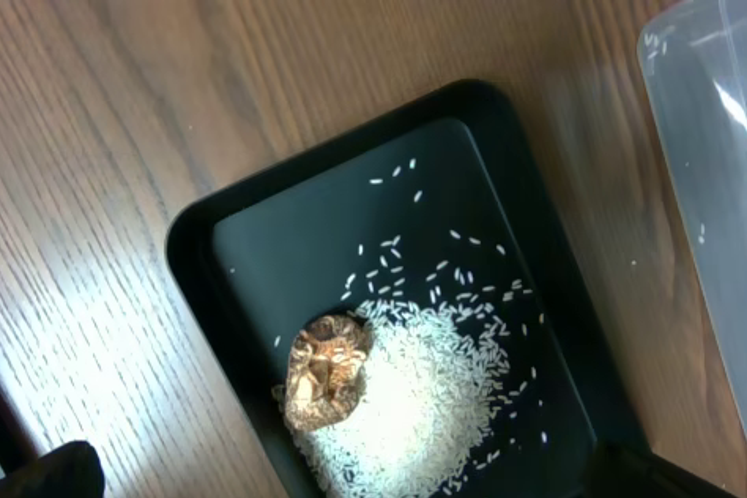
Along where the gripper points, the separation between its tips and the black tray @ (265, 238) is 20 centimetres.
Seen from the wrist camera, the black tray @ (265, 238) is offset from the fingertips by 4 centimetres to the left.
